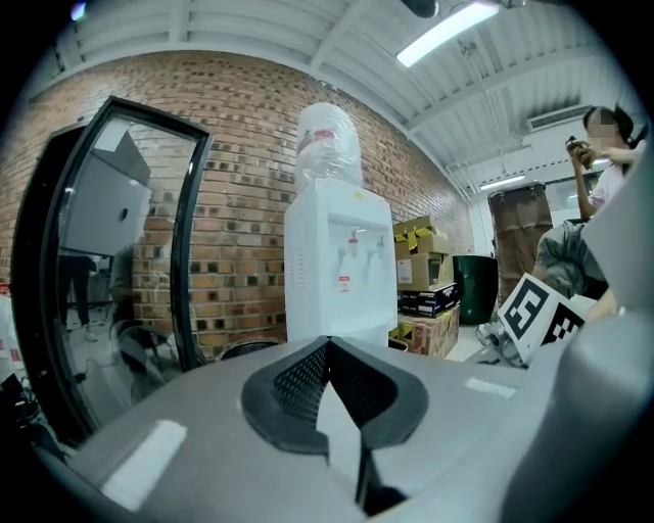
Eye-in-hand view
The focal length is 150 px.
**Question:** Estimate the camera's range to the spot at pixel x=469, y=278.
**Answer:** Around 1139mm

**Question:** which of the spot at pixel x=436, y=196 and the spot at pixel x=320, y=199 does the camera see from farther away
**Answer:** The spot at pixel x=436, y=196

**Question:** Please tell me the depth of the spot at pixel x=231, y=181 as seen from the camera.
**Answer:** Around 614mm

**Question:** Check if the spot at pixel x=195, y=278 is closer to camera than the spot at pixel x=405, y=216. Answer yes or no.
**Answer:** Yes

